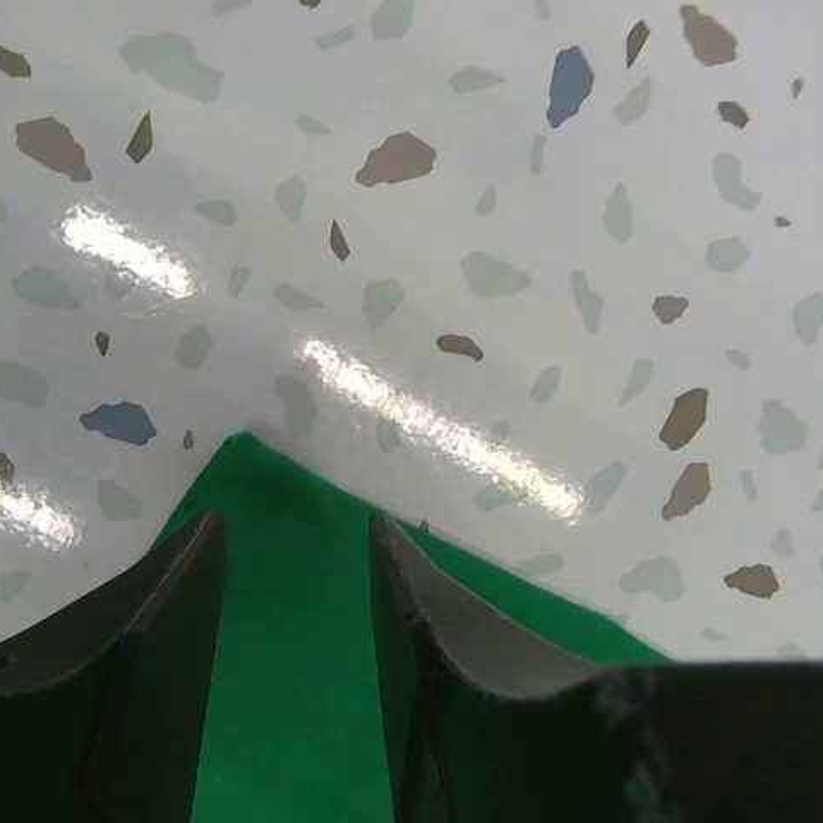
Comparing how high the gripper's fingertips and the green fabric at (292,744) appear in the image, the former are higher.
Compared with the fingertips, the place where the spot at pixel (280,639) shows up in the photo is lower.
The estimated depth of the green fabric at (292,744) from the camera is 20 centimeters.
